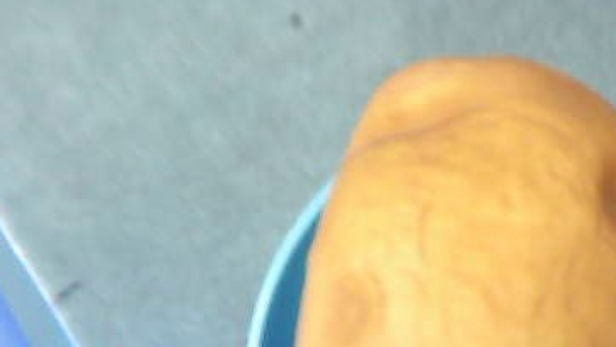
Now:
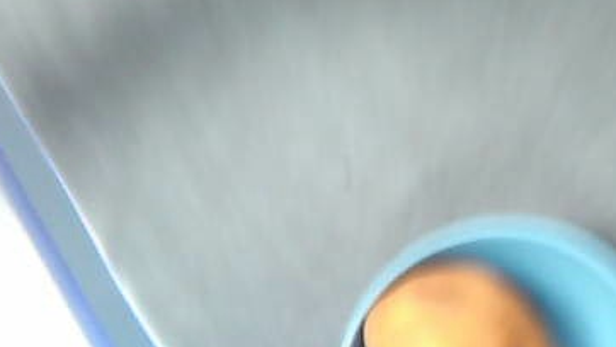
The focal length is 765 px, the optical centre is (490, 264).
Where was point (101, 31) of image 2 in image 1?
out of view
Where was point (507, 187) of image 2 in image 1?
[536, 55]
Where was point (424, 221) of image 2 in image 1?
hidden
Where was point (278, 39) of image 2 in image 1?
out of view
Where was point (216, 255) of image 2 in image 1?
[107, 144]
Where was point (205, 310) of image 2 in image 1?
[91, 223]
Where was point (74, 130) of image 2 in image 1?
out of view
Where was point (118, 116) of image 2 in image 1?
out of view
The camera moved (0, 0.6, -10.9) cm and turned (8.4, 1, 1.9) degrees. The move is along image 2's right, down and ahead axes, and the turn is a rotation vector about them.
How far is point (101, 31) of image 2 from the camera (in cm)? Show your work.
Same point in image 1: out of view, so can't triangulate
Estimated depth ≈ 38.0 cm
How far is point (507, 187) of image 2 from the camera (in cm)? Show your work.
Same point in image 1: (536, 55)
Lens distortion: small
With the camera's turn undone = (536, 55) rotated by (-8.4, -1, -1.9) degrees = (517, 171)
Shift in y = 171 − 187 = -16 px
Pixels from centre = 171 − 264 = -93 px
Depth = (focal length × move down − pixels from centre × move ahead) ÷ shift = (765 × 0.6 − (-93) × (-10.9)) ÷ (-16) = (459 − 1013.7) ÷ (-16) = -554.7 ÷ (-16) = 34.7 cm
